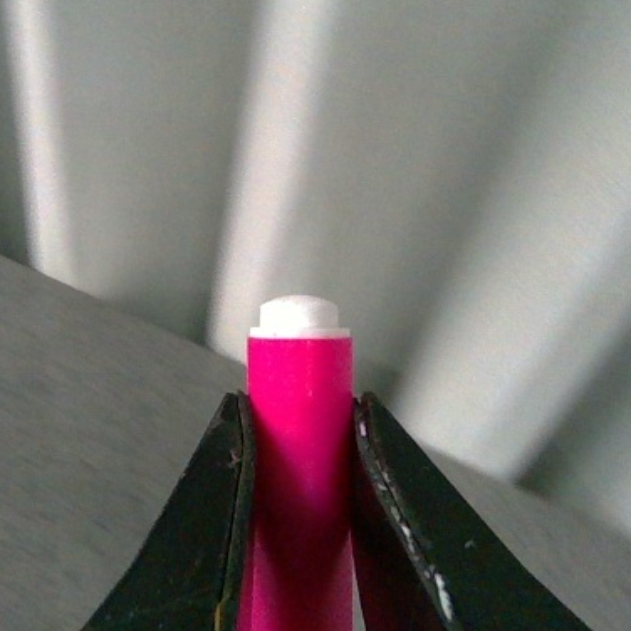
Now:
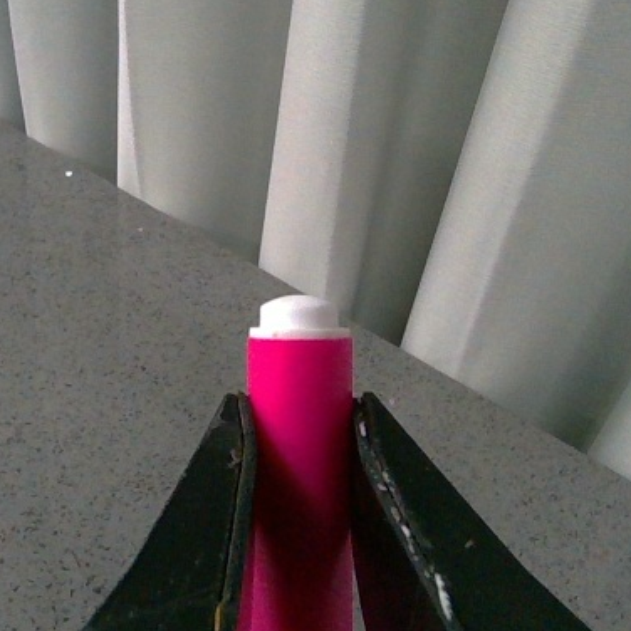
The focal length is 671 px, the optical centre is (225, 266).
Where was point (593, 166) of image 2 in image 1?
[126, 82]
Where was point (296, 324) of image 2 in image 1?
moved
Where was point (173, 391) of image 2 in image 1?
out of view
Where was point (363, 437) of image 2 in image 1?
on the gripper
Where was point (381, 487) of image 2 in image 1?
on the gripper
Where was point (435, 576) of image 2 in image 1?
on the gripper
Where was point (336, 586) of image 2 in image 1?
on the gripper
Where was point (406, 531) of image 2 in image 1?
on the gripper
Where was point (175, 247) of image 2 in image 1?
out of view
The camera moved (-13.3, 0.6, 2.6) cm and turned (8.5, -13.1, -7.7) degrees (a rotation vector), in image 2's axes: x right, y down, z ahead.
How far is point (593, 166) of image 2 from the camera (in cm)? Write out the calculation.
Match in image 1: (126, 82)
Lens distortion: small
With the camera's turn undone = (126, 82) rotated by (-8.5, 13.1, 7.7) degrees = (299, 185)
Parallax in x = 299 - 593 = -294 px
Pixels from centre = 299 - 225 = 74 px
Depth = (focal length * move right - pixels from centre * move ahead) / parallax = (671 * (-13.3) - 74 * 2.6) / (-294) = (-8924.3 - 192.4) / (-294) = -9116.7 / (-294) = 31.0 cm
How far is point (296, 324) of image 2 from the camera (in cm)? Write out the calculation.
Match in image 1: it moved, so can't triangulate
Depth by eye: about 9.2 cm
